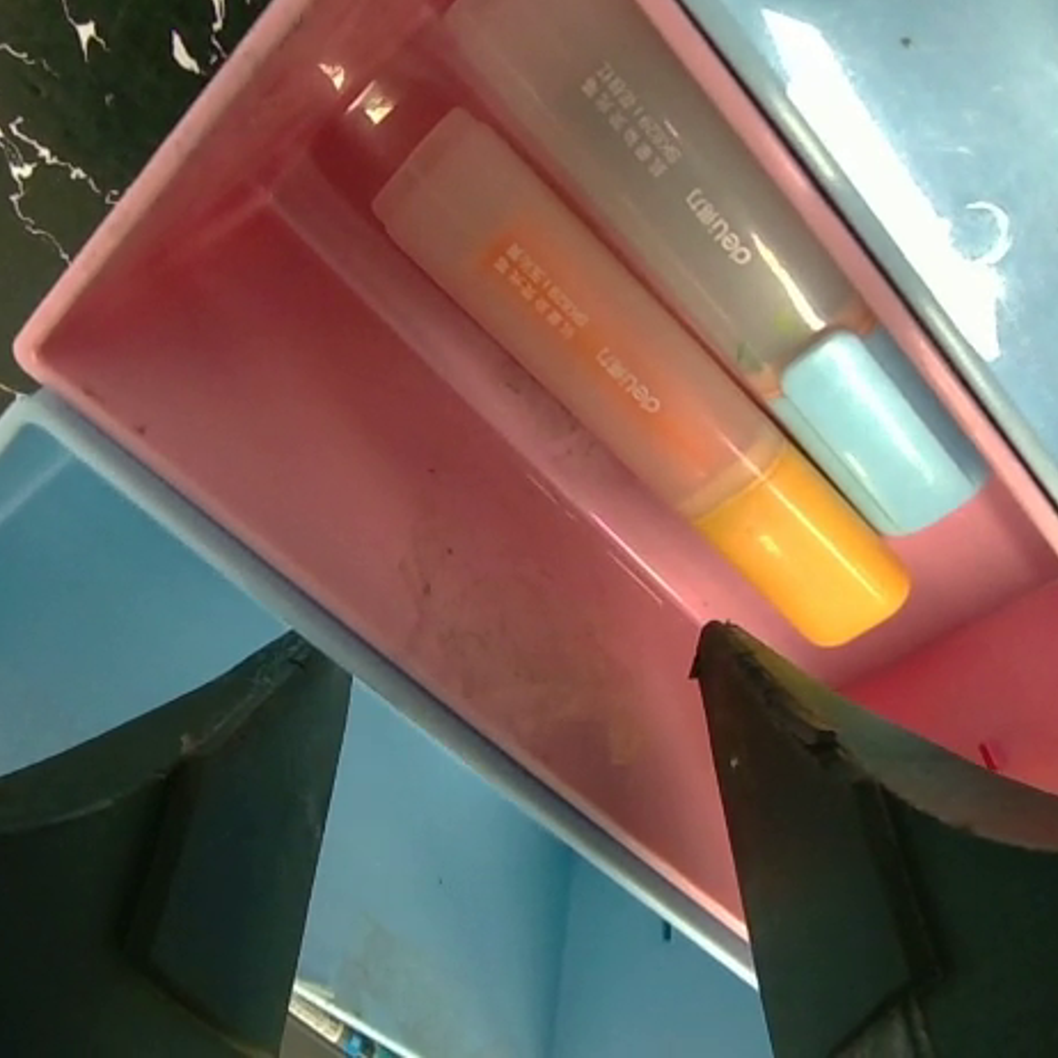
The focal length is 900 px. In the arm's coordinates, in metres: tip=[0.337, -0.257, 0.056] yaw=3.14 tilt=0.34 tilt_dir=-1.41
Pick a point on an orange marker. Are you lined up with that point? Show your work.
Orange marker: pixel (603, 360)
Spot straight below the gripper: (527, 632)
Gap right in the picture: about 0.011 m
Gap up in the picture: about 0.040 m
Picture right, in the arm's axes = (cos(yaw), sin(yaw)) = (cos(3.14), sin(3.14)) = (-1.000, 0.002)
Picture up, in the arm's axes = (-sin(yaw), cos(yaw)) = (-0.002, -1.000)
Move = gap right * picture right + gap up * picture up = 0.011 * (-1.000, 0.002) + 0.040 * (-0.002, -1.000) = (-0.011, -0.040) m
New position = tip + move = (0.337, -0.257) + (-0.011, -0.040) = (0.326, -0.297) m
Length of the move = sqrt((-0.011)^2 + (-0.040)^2) = 0.041 m
Lined up (within 0.02 m)? 0.041 >= 0.02, so no
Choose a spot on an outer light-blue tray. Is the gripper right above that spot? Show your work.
Outer light-blue tray: pixel (35, 624)
Spot straight below the gripper: (527, 632)
Gap right in the picture: about -0.089 m
Gap up in the picture: about -0.005 m
Picture right, in the arm's axes = (cos(yaw), sin(yaw)) = (cos(3.14), sin(3.14)) = (-1.000, 0.002)
Picture up, in the arm's axes = (-sin(yaw), cos(yaw)) = (-0.002, -1.000)
Move = gap right * picture right + gap up * picture up = -0.089 * (-1.000, 0.002) + (-0.005) * (-0.002, -1.000) = (0.089, 0.005) m
New position = tip + move = (0.337, -0.257) + (0.089, 0.005) = (0.426, -0.252) m
Length of the move = sqrt(0.089^2 + 0.005^2) = 0.089 m
Lined up (within 0.02 m)? 0.089 >= 0.02, so no
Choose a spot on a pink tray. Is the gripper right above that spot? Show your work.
Pink tray: pixel (401, 486)
Spot straight below the gripper: (527, 632)
Gap right in the picture: about -0.020 m
Gap up in the picture: about 0.027 m
Picture right, in the arm's axes = (cos(yaw), sin(yaw)) = (cos(3.14), sin(3.14)) = (-1.000, 0.002)
Picture up, in the arm's axes = (-sin(yaw), cos(yaw)) = (-0.002, -1.000)
Move = gap right * picture right + gap up * picture up = -0.020 * (-1.000, 0.002) + 0.027 * (-0.002, -1.000) = (0.020, -0.027) m
New position = tip + move = (0.337, -0.257) + (0.020, -0.027) = (0.357, -0.284) m
Length of the move = sqrt(0.020^2 + (-0.027)^2) = 0.034 m
Lined up (within 0.02 m)? 0.034 >= 0.02, so no
